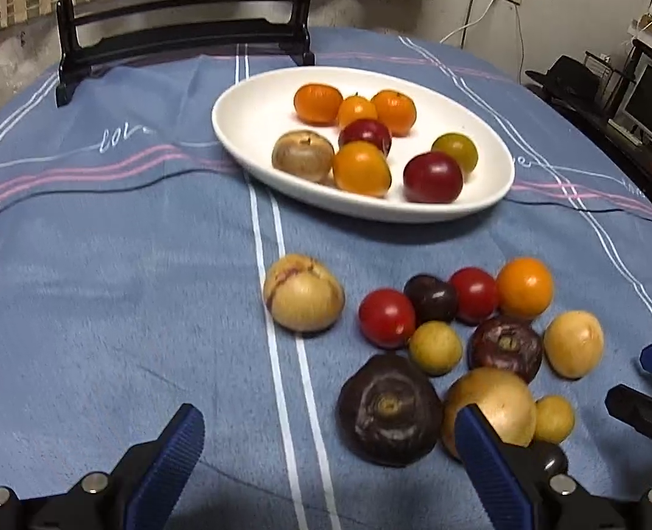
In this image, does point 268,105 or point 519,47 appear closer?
point 268,105

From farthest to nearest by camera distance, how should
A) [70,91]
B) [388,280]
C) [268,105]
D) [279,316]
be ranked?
[70,91], [268,105], [388,280], [279,316]

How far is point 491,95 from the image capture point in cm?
47.9

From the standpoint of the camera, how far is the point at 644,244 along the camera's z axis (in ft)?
0.975

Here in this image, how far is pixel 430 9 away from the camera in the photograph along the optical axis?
1.003 m

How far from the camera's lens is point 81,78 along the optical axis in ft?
1.359

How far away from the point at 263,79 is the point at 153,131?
0.393 feet

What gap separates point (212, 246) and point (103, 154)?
0.535ft

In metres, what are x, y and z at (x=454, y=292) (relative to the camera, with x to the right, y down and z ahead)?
(0.066, 0.014, 0.185)

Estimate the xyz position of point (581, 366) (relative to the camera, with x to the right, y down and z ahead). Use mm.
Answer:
(143, 52, 168)

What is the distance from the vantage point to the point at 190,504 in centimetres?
11.9

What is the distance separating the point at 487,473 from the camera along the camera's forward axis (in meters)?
0.081

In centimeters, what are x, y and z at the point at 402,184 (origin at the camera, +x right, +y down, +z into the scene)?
(5.8, -6.2, 27.7)

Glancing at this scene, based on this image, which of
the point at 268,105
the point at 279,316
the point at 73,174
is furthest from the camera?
the point at 268,105

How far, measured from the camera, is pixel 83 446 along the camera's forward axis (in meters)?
0.125

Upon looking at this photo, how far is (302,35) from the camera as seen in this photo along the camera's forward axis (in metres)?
0.464

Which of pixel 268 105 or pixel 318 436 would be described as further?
pixel 268 105

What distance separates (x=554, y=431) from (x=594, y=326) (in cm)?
7.1

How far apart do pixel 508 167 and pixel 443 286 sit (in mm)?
162

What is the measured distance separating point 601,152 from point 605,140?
0.686 meters

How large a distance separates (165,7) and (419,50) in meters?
0.424

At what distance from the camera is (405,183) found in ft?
0.824

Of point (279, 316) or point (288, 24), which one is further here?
point (288, 24)
